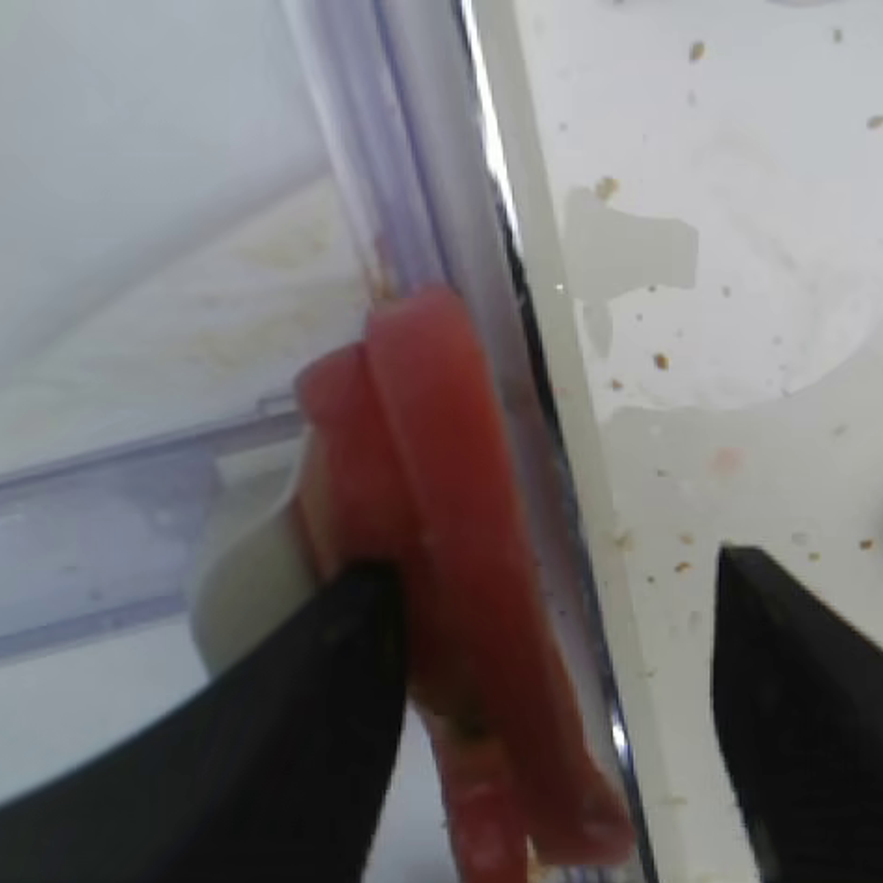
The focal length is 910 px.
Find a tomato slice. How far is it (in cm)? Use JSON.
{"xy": [410, 483], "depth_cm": 10.4}
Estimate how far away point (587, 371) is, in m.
0.164
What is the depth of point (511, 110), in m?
0.146
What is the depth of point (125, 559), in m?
0.166
